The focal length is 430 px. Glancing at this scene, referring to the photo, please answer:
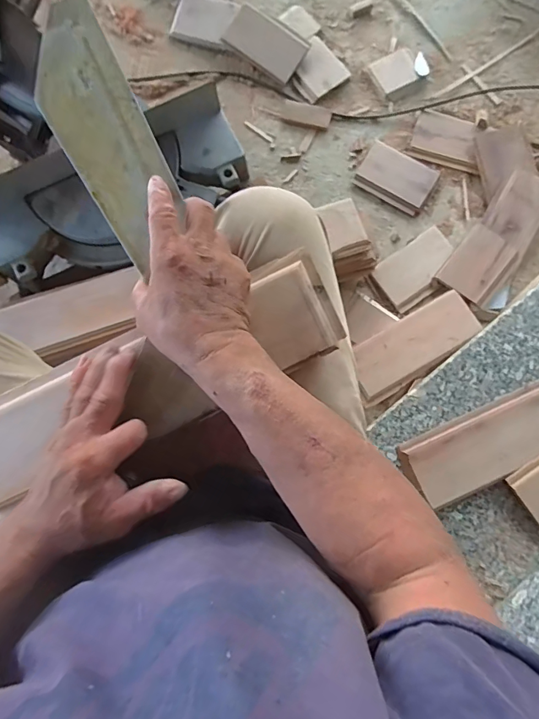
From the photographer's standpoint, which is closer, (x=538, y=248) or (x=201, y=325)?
(x=201, y=325)

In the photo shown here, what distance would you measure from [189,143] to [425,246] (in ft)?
1.477

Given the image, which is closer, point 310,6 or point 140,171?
point 140,171

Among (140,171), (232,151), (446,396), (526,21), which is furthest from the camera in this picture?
(526,21)

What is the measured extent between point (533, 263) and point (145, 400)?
0.729m

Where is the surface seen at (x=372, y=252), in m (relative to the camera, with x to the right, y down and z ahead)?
(0.174, -0.181, 0.727)

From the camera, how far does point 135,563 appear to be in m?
0.332

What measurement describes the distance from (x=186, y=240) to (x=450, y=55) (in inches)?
33.13

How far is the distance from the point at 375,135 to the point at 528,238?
1.113ft

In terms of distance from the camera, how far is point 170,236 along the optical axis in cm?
34.2

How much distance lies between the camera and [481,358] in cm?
62.6

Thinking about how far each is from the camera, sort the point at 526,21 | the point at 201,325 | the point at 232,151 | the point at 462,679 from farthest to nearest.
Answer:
the point at 526,21
the point at 232,151
the point at 201,325
the point at 462,679

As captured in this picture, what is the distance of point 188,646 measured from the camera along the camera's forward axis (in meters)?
0.235

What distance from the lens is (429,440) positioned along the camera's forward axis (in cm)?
60.4

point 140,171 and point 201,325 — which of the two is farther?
point 140,171

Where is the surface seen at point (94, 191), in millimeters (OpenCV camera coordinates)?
(-157, -152, 387)

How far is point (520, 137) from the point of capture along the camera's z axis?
793mm

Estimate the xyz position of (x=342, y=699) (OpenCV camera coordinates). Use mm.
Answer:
(34, 155, 197)

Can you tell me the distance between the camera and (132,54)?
0.867 m

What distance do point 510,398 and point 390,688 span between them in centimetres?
48.9

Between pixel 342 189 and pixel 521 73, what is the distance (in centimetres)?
42.4

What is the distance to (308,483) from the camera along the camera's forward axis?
30.9 cm

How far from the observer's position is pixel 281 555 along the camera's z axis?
32.2 centimetres
